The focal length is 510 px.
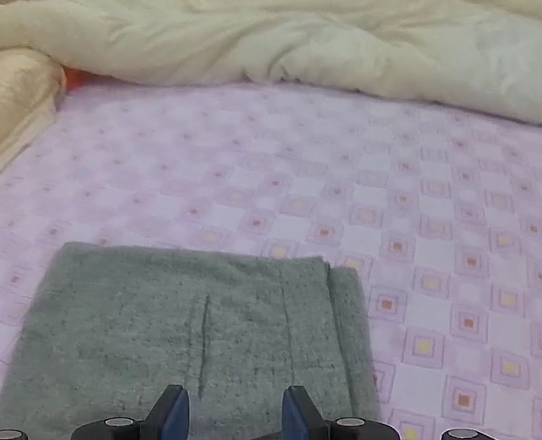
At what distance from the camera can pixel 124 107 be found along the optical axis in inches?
33.49

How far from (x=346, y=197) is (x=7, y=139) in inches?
22.82

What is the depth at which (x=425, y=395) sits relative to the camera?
0.38 metres

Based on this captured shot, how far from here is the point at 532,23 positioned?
0.85 meters

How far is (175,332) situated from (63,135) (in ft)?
1.68

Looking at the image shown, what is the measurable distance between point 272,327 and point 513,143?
47.0cm

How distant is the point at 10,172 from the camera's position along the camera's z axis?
2.351 feet

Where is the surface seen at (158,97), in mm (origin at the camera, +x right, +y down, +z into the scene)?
(-192, -217, 864)

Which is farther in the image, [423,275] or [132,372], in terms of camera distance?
[423,275]

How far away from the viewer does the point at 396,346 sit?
41.9 centimetres

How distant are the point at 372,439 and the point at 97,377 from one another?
350 millimetres

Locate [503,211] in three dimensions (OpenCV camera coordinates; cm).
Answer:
(27.0, -1.6, 55.8)

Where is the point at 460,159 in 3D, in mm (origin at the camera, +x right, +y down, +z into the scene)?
(249, -85, 645)

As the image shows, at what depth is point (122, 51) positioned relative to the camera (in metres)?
0.88

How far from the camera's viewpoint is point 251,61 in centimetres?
85.7

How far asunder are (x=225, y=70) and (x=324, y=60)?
17.3 centimetres

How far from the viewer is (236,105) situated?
2.648ft

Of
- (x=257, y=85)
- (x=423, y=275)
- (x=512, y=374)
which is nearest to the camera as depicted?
(x=512, y=374)

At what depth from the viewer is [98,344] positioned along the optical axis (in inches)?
16.24

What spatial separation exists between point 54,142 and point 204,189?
32.5 cm

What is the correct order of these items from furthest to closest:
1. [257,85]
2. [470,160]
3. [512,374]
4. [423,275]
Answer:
[257,85]
[470,160]
[423,275]
[512,374]

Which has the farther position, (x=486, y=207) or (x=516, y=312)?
(x=486, y=207)
